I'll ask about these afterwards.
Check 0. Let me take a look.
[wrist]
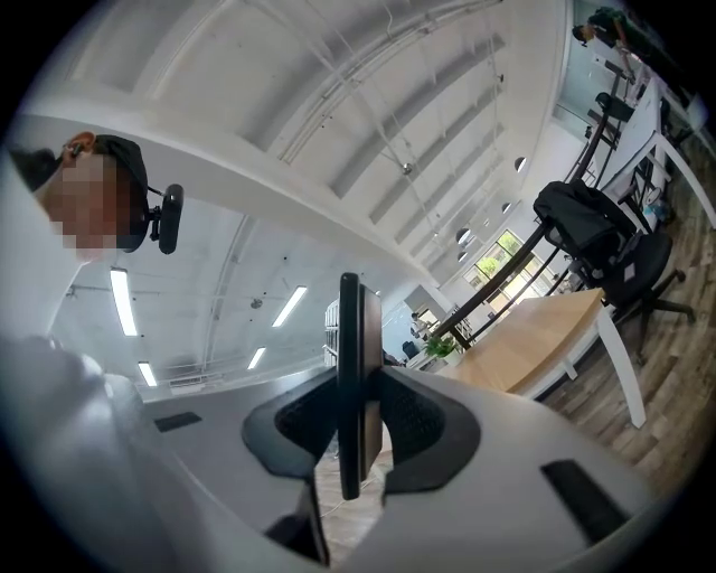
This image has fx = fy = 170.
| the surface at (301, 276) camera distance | 3.98 m. |
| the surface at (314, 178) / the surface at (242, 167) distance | 1.84 m. |
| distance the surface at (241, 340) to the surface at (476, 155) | 8.92 m. |
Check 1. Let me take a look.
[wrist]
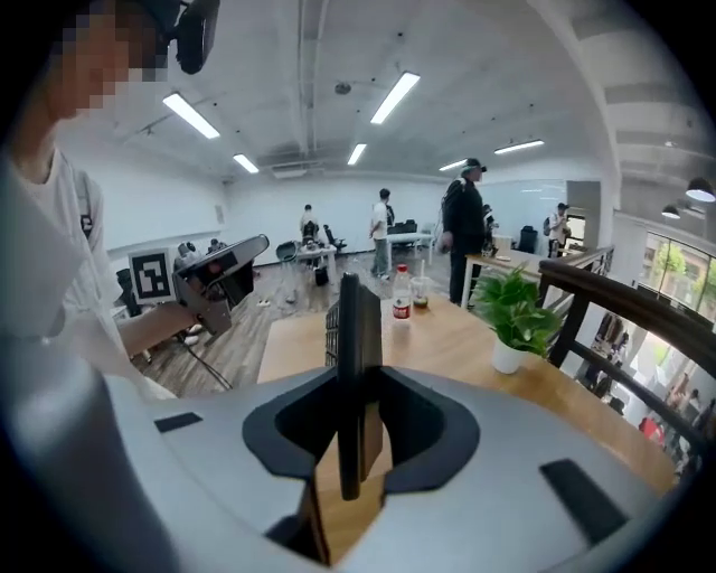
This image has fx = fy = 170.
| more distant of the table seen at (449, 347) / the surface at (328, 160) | The surface at (328, 160). |
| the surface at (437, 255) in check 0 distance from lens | 7.22 m. |
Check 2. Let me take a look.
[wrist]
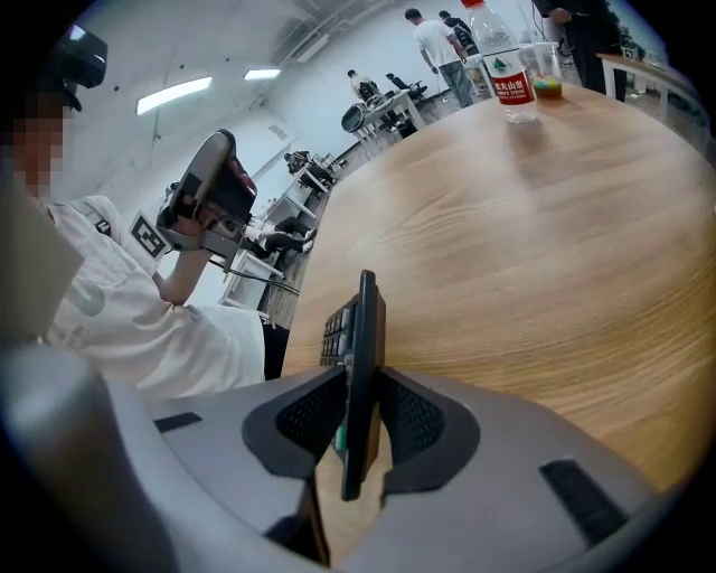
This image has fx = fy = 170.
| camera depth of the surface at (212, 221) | 0.18 m. |
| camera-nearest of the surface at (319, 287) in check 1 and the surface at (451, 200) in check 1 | The surface at (451, 200) in check 1. |
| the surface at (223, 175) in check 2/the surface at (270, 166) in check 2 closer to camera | The surface at (223, 175) in check 2. |
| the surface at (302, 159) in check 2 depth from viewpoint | 2.80 m. |
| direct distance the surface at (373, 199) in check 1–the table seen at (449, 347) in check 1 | 5.52 m. |
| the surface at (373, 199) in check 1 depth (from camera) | 5.16 m. |
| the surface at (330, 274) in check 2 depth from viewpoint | 0.29 m. |
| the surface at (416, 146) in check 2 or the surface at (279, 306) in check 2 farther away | The surface at (279, 306) in check 2. |
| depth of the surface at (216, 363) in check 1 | 1.37 m. |
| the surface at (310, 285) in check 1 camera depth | 3.24 m. |
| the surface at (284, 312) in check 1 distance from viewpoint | 2.33 m. |
